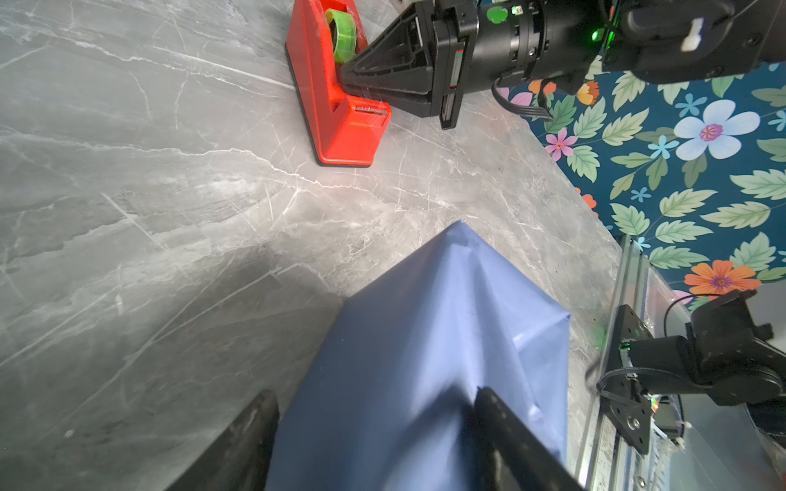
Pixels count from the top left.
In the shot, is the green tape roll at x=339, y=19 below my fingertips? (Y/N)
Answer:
N
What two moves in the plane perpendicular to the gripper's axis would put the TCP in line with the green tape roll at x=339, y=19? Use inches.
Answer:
Left by 1in, then up by 6in
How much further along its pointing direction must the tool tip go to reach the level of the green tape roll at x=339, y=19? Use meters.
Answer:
Approx. 0.25m
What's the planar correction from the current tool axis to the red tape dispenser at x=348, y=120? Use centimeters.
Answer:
Left by 2cm, then up by 7cm
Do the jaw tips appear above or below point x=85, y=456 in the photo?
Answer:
Above
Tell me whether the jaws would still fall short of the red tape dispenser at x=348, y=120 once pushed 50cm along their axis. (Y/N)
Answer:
N
